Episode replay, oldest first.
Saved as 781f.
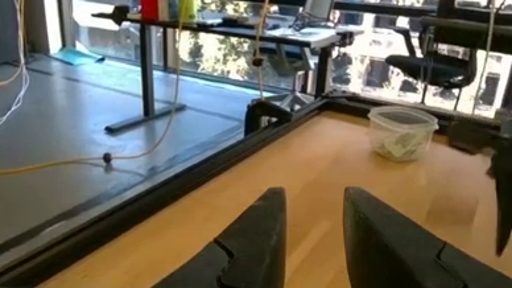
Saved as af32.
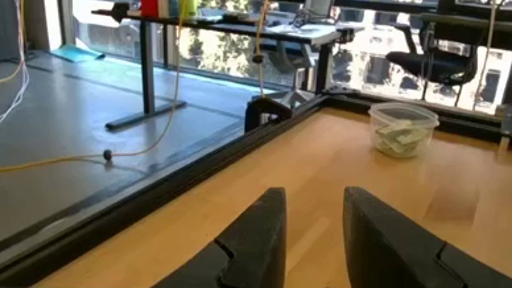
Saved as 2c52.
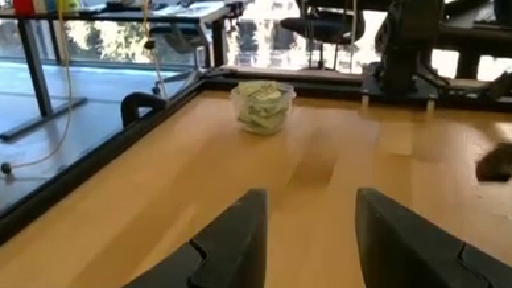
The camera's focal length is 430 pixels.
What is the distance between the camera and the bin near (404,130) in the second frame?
59.9 cm

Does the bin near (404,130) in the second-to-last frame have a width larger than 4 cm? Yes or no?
yes

